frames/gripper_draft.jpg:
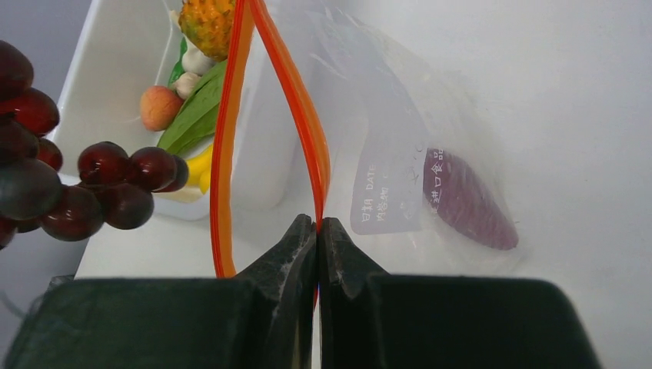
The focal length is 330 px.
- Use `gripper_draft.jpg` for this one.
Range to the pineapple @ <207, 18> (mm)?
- 432 millimetres
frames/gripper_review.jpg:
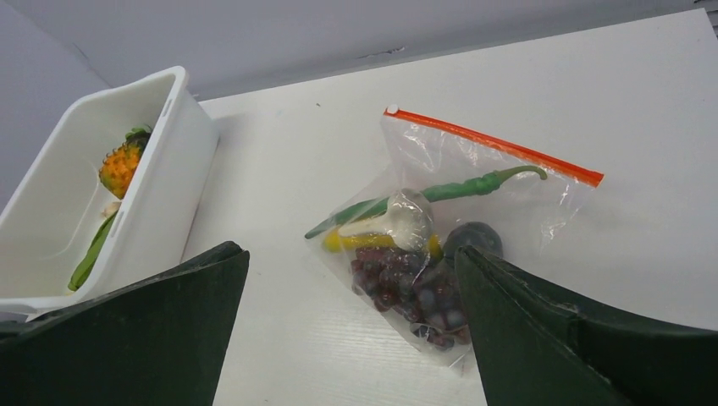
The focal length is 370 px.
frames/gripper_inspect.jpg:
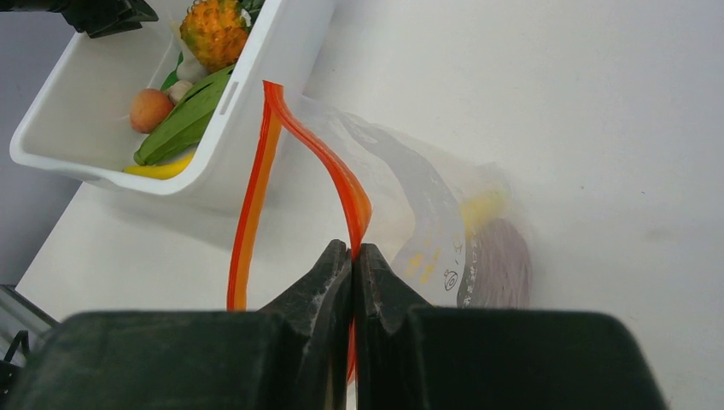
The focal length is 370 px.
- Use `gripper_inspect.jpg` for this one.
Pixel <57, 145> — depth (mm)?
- 479 millimetres
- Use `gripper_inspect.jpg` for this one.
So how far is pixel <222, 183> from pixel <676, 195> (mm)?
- 438 millimetres
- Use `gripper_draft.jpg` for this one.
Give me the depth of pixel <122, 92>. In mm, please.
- 487 millimetres
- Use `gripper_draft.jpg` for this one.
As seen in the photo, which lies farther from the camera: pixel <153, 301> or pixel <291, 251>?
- pixel <291, 251>
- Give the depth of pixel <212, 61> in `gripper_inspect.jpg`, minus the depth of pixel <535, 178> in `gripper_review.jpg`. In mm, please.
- 148 millimetres
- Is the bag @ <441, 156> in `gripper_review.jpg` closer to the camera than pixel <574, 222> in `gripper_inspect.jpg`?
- nope
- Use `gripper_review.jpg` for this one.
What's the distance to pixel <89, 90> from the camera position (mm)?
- 877 millimetres
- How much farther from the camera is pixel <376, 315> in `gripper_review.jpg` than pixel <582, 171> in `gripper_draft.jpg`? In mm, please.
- 141 millimetres
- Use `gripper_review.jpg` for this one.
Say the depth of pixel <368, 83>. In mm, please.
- 649 millimetres
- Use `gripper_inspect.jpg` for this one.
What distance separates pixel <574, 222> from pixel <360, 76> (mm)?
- 319 millimetres
